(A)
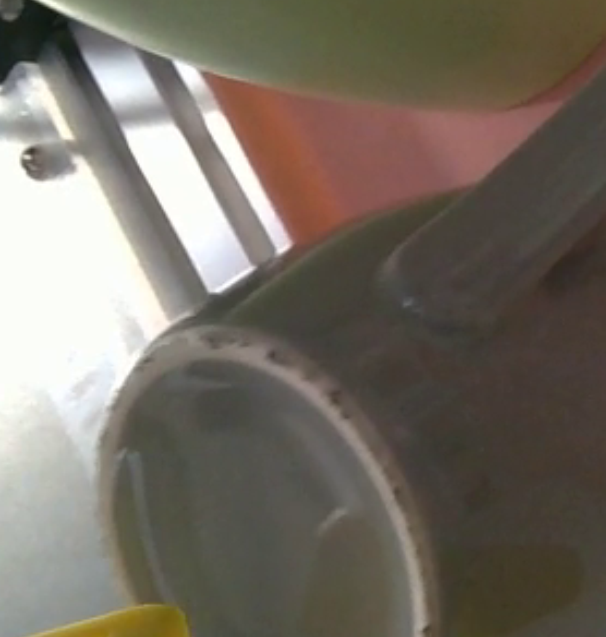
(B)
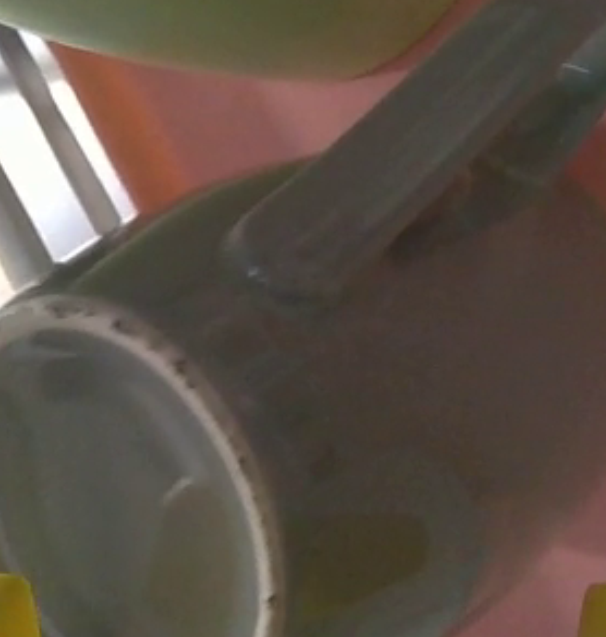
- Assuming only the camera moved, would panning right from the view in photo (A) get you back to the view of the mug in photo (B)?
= yes
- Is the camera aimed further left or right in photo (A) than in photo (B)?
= left
